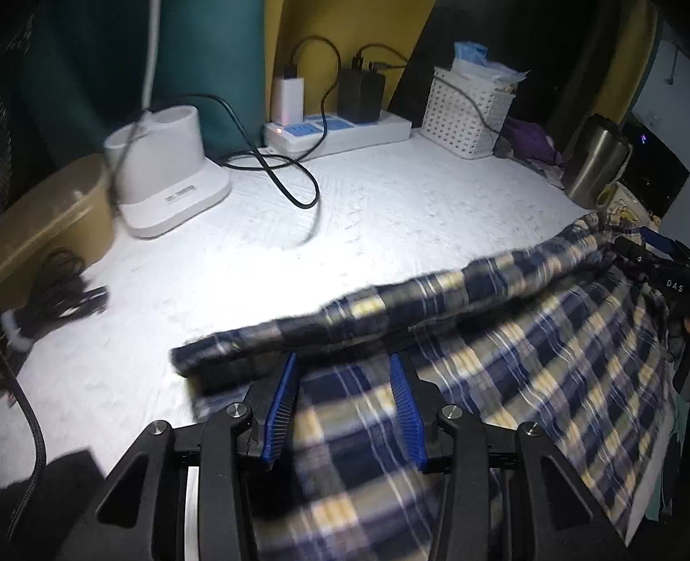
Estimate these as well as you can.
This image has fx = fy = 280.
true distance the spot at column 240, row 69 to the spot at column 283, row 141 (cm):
9.4
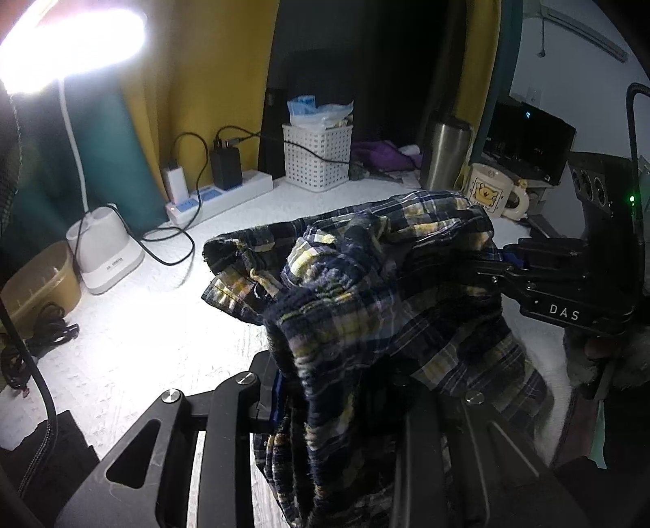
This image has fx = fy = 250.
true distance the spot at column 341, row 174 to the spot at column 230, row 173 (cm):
20.4
